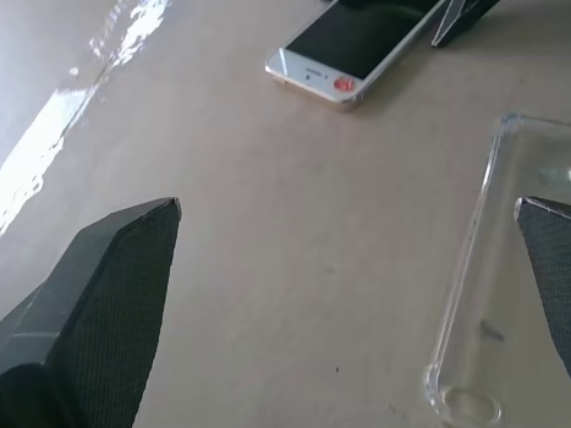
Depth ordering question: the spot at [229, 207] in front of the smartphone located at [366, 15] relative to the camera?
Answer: yes
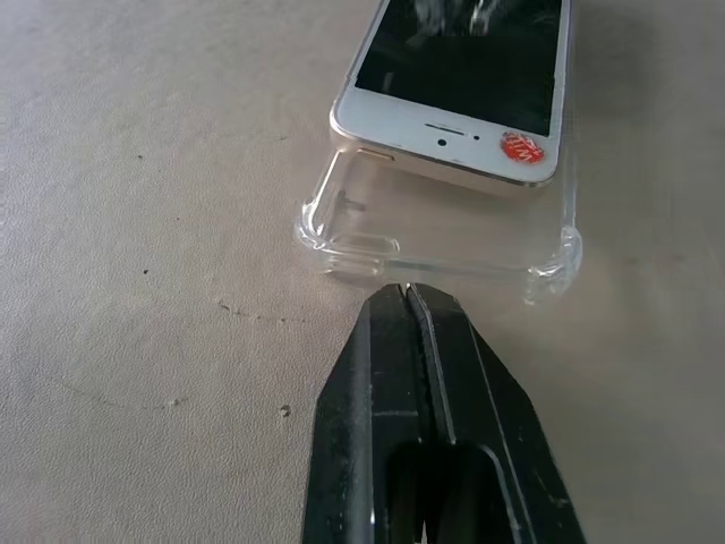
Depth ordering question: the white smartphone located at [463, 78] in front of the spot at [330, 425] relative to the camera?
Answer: no
